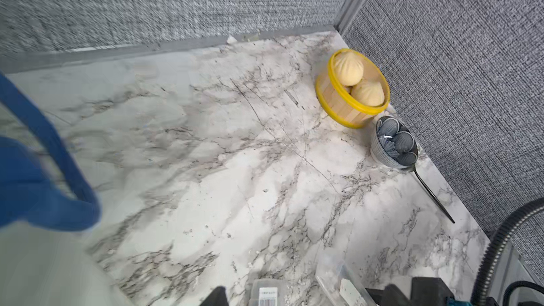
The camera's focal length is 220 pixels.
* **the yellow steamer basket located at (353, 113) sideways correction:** right by 11.1 cm
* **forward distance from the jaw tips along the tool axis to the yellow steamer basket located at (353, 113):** 40.6 cm
